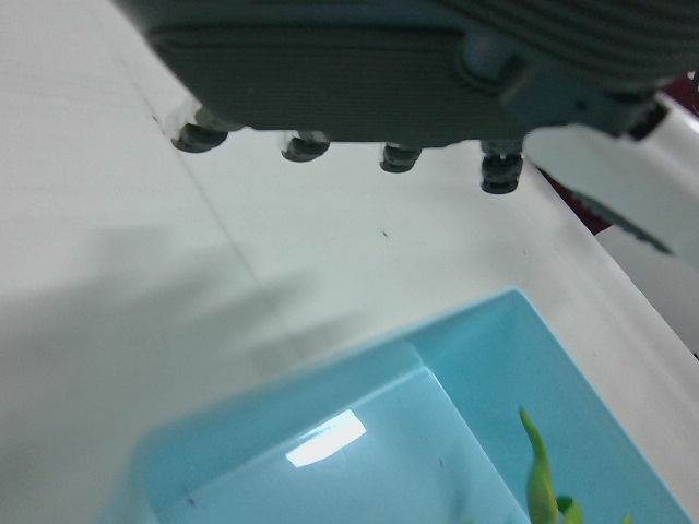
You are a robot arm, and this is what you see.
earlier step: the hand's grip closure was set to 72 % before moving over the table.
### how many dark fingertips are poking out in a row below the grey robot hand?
there are four dark fingertips showing.

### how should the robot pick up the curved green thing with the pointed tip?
grip it gently around its thicker part rather than the thin tip, and lift it clear of the side before moving away.

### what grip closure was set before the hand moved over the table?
the grip closure was set to 72 %.

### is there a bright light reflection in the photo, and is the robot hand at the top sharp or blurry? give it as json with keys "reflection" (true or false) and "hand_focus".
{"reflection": true, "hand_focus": "blurry"}

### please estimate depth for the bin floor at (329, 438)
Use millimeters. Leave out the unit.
319

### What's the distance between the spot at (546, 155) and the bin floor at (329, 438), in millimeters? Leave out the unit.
251

